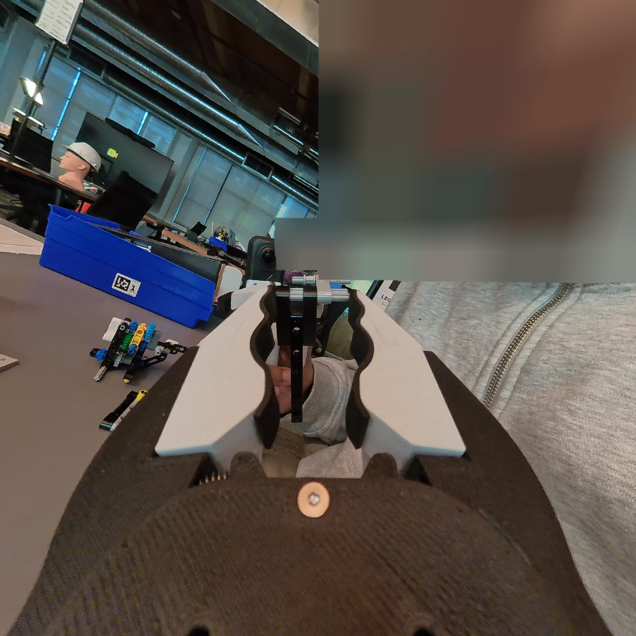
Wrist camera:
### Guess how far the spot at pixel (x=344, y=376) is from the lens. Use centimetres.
33.3 cm.

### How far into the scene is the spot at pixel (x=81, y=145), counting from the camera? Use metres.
2.295 m.

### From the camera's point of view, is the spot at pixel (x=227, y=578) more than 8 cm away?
No.

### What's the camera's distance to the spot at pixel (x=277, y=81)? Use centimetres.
366.4 cm.

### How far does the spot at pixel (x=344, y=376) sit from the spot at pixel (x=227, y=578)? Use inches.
11.7 in.

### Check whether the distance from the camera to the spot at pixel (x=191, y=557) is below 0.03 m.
No.

